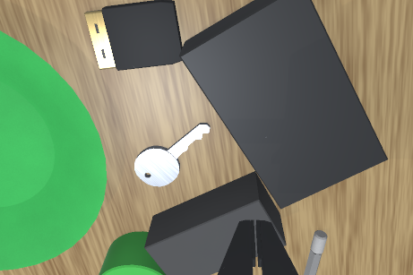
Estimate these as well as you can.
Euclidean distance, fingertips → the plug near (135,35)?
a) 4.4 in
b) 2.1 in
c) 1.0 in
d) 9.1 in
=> a
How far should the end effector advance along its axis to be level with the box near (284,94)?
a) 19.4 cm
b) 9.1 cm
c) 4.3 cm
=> c
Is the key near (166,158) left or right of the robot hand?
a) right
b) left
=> b
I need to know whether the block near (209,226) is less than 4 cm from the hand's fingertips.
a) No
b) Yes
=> a
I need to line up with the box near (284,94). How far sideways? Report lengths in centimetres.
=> 1.5 cm right
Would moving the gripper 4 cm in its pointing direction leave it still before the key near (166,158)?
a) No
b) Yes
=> b
